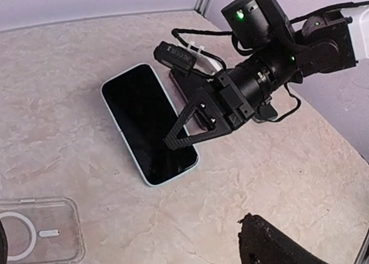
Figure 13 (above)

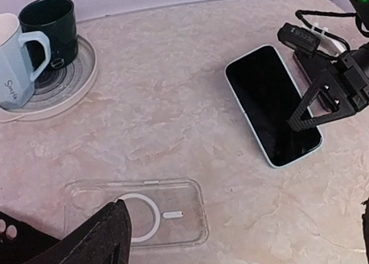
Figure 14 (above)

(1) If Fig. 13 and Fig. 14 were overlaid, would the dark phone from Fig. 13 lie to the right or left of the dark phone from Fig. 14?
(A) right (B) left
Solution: (B)
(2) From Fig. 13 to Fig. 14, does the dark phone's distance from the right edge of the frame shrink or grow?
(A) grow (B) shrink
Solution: (B)
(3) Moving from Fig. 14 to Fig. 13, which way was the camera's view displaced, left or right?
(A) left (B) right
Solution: (B)
